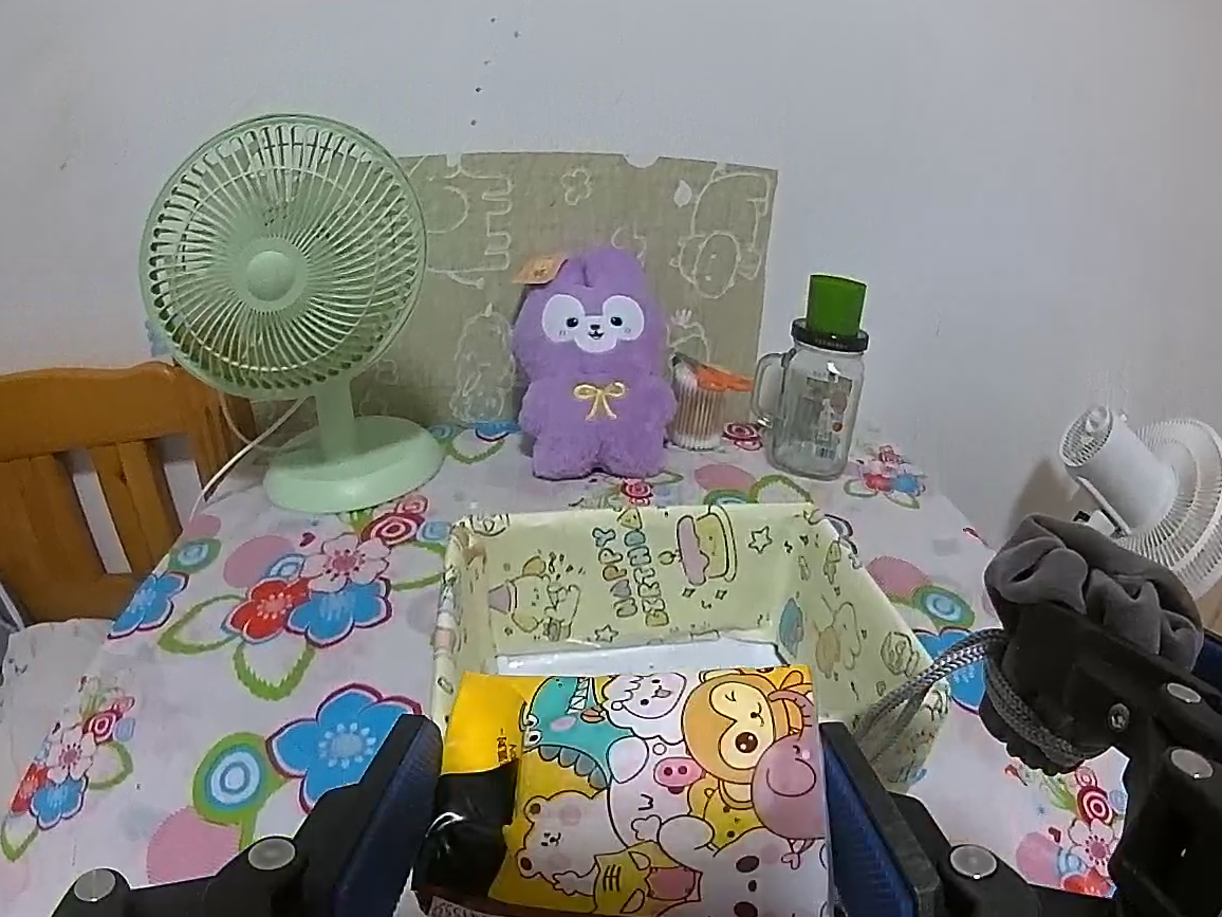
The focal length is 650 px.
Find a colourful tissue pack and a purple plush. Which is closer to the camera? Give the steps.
Colourful tissue pack: at (666, 808), depth: about 9.9 cm
Purple plush: at (590, 331), depth: about 54.6 cm
Comparison: 9.9 < 54.6
Closer: colourful tissue pack
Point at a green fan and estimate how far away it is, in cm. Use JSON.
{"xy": [284, 240], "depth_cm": 35.1}
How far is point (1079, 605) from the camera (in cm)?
11.0
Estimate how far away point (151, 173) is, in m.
0.461
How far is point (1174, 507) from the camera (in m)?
0.584
